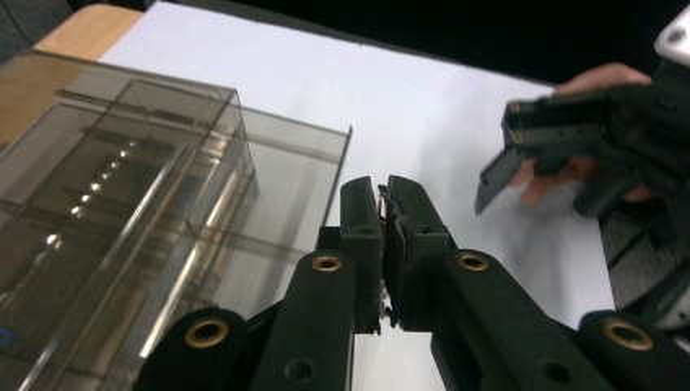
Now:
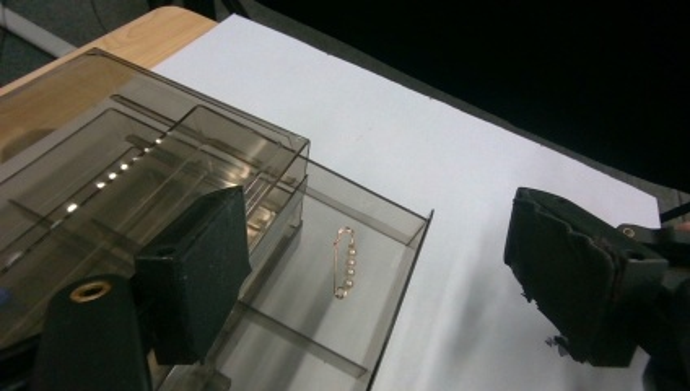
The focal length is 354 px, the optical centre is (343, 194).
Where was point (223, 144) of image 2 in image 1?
[166, 112]
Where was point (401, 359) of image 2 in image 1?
hidden
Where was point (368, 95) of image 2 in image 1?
[301, 53]
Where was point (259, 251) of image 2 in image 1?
[214, 192]
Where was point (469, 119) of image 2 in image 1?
[399, 57]
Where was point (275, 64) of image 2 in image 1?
[208, 41]
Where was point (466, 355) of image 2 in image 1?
hidden
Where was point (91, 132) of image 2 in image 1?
[45, 128]
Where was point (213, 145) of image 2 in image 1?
[157, 115]
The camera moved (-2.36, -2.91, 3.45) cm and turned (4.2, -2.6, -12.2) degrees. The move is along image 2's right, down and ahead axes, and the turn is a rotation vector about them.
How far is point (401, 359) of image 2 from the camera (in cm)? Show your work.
In image 1: hidden, so can't triangulate
Depth ~ 22.5 cm
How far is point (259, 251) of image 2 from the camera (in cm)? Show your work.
In image 1: (214, 192)
Lens distortion: small
Corrected for the turn = (214, 192) rotated by (-4.2, 2.6, 12.2) degrees = (232, 192)
Disparity in y = 192 - 251 = -59 px
Pixels from centre = 192 - 194 = -2 px
Depth = (focal length * move down - pixels from centre * move ahead) / disparity = (354 * (-2.91) - (-2) * 3.45) / (-59) = (-1030.14 - (-6.9)) / (-59) = -1023.24 / (-59) = 17.3 cm
